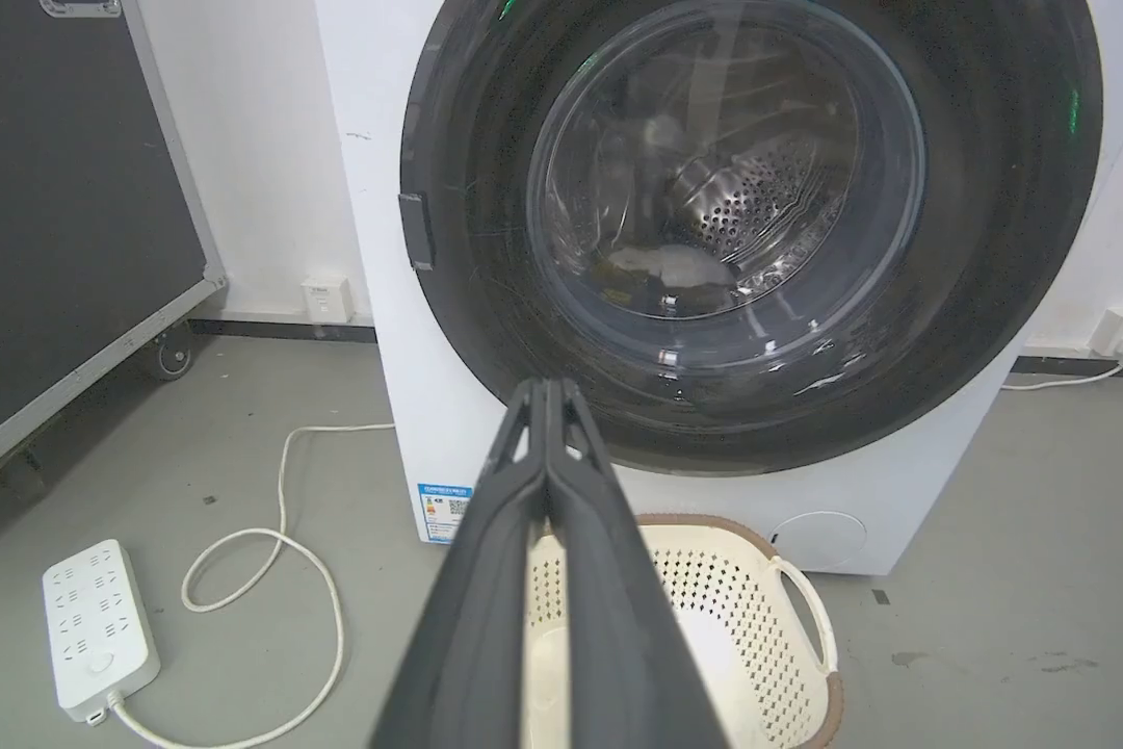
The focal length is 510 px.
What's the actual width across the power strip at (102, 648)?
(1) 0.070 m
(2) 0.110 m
(2)

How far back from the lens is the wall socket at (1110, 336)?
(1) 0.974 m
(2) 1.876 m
(1)

